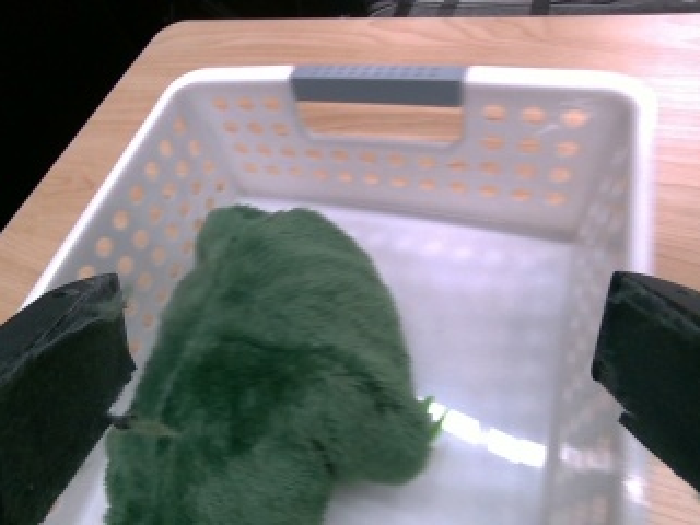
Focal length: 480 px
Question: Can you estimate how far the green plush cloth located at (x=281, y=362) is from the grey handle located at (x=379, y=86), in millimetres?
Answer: It comes to 125 millimetres.

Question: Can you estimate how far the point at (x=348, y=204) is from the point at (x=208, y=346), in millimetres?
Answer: It comes to 135 millimetres.

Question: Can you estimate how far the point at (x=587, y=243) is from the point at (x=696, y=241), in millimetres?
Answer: It comes to 58 millimetres.

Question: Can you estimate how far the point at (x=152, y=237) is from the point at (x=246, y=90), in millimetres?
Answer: It comes to 86 millimetres.

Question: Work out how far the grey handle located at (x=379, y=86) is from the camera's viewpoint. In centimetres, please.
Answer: It's about 20.5 centimetres away.

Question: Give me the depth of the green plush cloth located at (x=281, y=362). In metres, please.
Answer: Approximately 0.154 metres.

